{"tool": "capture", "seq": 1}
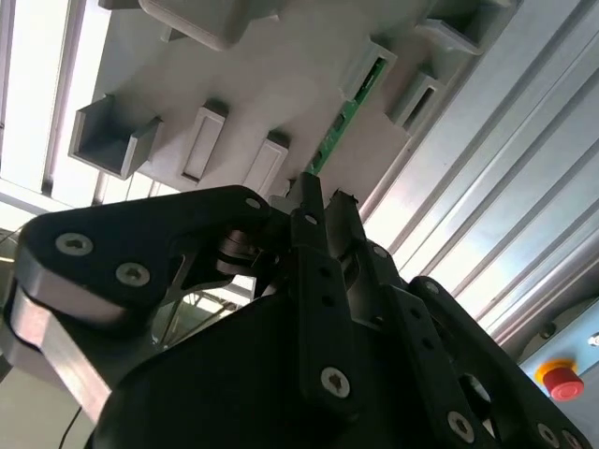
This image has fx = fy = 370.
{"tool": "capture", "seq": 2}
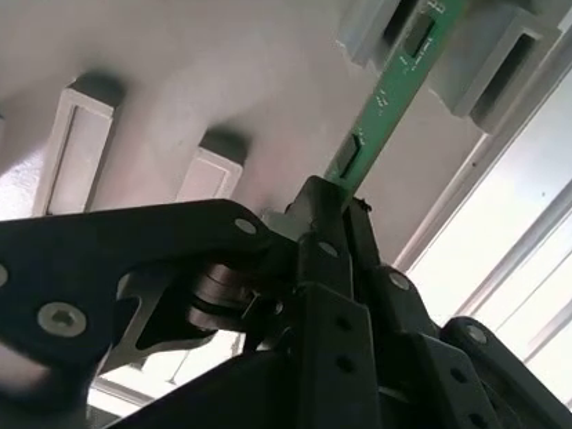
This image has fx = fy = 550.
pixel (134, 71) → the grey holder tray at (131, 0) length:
2 cm
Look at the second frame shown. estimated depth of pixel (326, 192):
15 cm
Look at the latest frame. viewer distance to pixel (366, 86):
19 cm
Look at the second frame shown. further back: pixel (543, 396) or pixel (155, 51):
Pixel (155, 51)
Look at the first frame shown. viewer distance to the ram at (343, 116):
24 cm
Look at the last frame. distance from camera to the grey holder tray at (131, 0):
18 cm
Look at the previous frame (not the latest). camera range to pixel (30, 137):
27 cm
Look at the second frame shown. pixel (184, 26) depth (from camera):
18 cm
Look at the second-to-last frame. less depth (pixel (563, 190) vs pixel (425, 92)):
Pixel (425, 92)
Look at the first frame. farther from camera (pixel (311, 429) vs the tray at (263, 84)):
The tray at (263, 84)
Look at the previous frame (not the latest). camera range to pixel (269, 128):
26 cm
